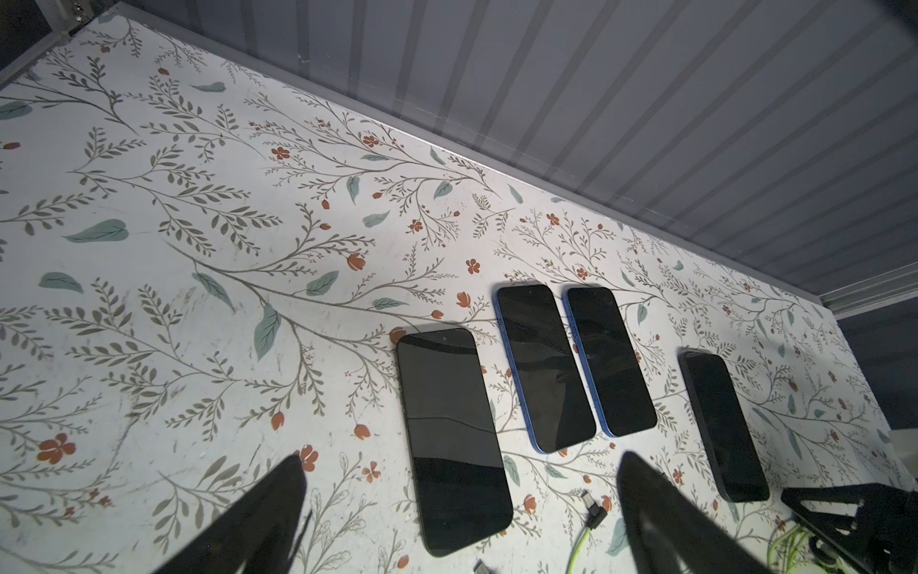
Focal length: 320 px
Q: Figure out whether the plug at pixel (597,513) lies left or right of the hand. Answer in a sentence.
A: In the photo, the plug at pixel (597,513) is found to the right of the gripper.
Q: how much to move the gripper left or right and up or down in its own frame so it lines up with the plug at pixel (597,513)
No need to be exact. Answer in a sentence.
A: To center the plug at pixel (597,513) on the tool axis, the gripper moves 12 cm right and 19 cm down.
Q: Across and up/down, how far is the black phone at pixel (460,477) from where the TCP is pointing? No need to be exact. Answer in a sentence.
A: The horizontal and vertical correction to target the black phone at pixel (460,477) is 0 cm right and 14 cm down.
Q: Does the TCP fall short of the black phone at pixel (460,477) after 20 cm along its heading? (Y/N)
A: N
